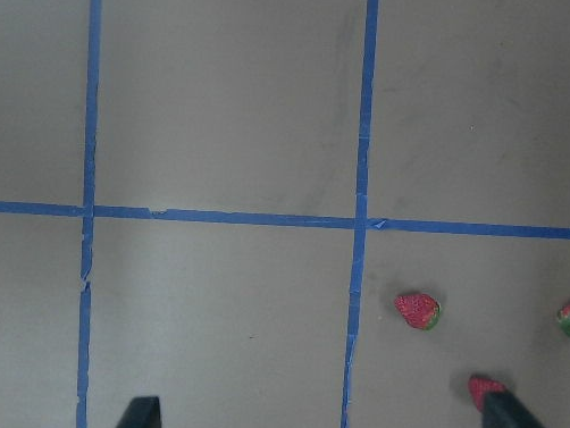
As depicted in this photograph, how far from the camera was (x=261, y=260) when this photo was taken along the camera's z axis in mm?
473

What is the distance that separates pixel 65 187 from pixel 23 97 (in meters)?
0.09

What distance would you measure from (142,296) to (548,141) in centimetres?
38.7

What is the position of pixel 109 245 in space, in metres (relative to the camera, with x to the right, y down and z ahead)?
(-0.157, 0.029, 0.470)

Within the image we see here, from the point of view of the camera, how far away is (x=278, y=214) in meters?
0.47

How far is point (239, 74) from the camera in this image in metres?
0.46

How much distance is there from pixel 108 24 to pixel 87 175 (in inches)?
5.23

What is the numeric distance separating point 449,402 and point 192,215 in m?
0.29

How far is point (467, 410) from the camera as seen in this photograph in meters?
0.48

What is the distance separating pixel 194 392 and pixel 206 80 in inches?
11.08

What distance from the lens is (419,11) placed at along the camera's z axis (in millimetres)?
458

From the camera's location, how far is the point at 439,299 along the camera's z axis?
0.48 meters

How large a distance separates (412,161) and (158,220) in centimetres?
23.2

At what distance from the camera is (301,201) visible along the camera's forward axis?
469mm

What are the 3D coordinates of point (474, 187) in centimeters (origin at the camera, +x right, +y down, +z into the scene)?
(16.7, -2.3, 46.9)

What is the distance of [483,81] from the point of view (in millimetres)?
462

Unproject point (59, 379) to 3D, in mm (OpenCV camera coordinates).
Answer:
(-206, 152, 478)

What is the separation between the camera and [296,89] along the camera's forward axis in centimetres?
46.2
